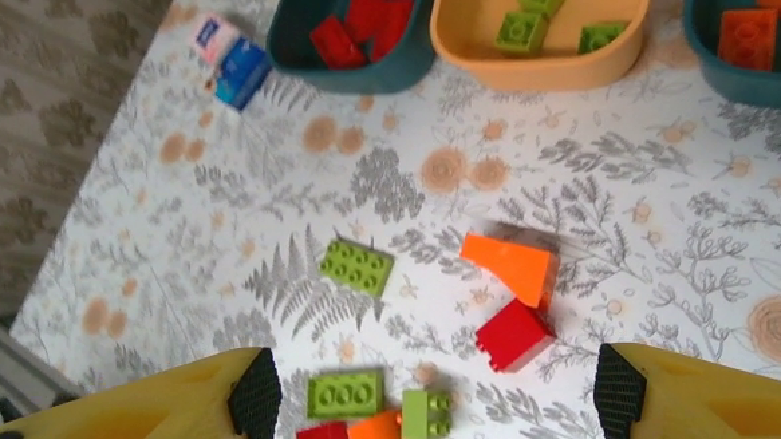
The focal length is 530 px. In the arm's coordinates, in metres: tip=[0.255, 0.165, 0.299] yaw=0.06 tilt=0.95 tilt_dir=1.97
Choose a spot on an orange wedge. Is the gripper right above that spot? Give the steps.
Orange wedge: pixel (511, 265)
Where the gripper would land: (629, 395)
Offset right in the picture ≈ -0.060 m
Offset up in the picture ≈ 0.084 m
Picture right, in the arm's axes = (cos(yaw), sin(yaw)) = (cos(0.06), sin(0.06)) = (0.998, 0.060)
Picture up, in the arm's axes = (-sin(yaw), cos(yaw)) = (-0.060, 0.998)
Move = offset right × picture right + offset up × picture up = -0.060 × (0.998, 0.060) + 0.084 × (-0.060, 0.998) = (-0.065, 0.080) m
Target = tip + move = (0.255, 0.165) + (-0.065, 0.080) = (0.190, 0.245) m
Length of the move = √((-0.065)² + 0.080²) = 0.103 m
Lined up (within 0.02 m)? 0.103 ≥ 0.02, so no
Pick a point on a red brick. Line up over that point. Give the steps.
Red brick: pixel (513, 336)
Where the gripper would land: (629, 395)
Offset right in the picture ≈ -0.063 m
Offset up in the picture ≈ 0.037 m
Picture right, in the arm's axes = (cos(yaw), sin(yaw)) = (cos(0.06), sin(0.06)) = (0.998, 0.060)
Picture up, in the arm's axes = (-sin(yaw), cos(yaw)) = (-0.060, 0.998)
Move = offset right × picture right + offset up × picture up = -0.063 × (0.998, 0.060) + 0.037 × (-0.060, 0.998) = (-0.065, 0.033) m
Target = tip + move = (0.255, 0.165) + (-0.065, 0.033) = (0.190, 0.198) m
Length of the move = √((-0.065)² + 0.033²) = 0.073 m
Lined up before the move (within 0.02 m)? 0.073 ≥ 0.02, so no
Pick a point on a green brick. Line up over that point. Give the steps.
Green brick: pixel (355, 268)
Where the gripper would land: (629, 395)
Offset right in the picture ≈ -0.199 m
Offset up in the picture ≈ 0.104 m
Picture right, in the arm's axes = (cos(yaw), sin(yaw)) = (cos(0.06), sin(0.06)) = (0.998, 0.060)
Picture up, in the arm's axes = (-sin(yaw), cos(yaw)) = (-0.060, 0.998)
Move = offset right × picture right + offset up × picture up = -0.199 × (0.998, 0.060) + 0.104 × (-0.060, 0.998) = (-0.205, 0.092) m
Target = tip + move = (0.255, 0.165) + (-0.205, 0.092) = (0.050, 0.257) m
Length of the move = √((-0.205)² + 0.092²) = 0.225 m
Lined up before the move (within 0.02 m)? 0.225 ≥ 0.02, so no
